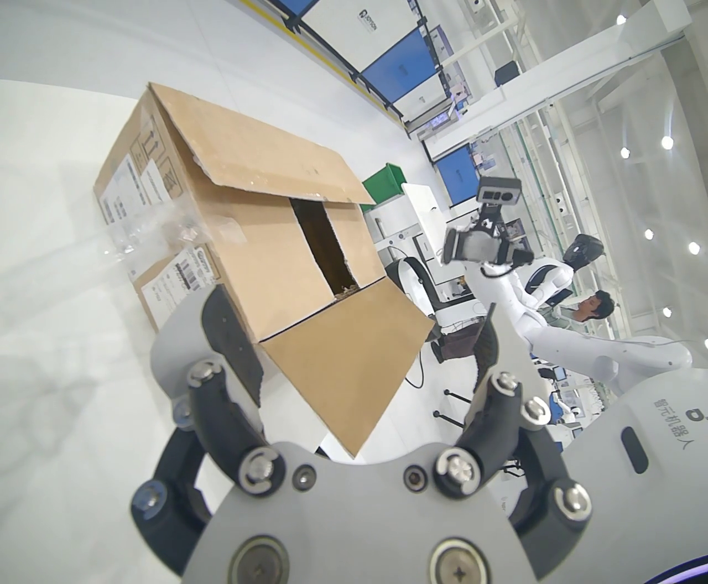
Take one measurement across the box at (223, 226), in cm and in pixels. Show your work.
Real span: about 40.1 cm
Edge pixels: (110, 153), (418, 351)
Span in the image = sqrt((418 - 110)^2 + (351 - 153)^2) = 366 px
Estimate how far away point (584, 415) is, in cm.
431.8
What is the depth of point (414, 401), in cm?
215.8
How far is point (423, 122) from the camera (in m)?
4.917
